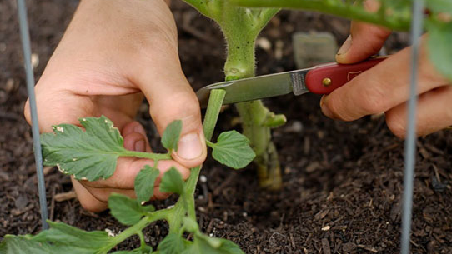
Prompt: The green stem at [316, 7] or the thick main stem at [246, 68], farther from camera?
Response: the thick main stem

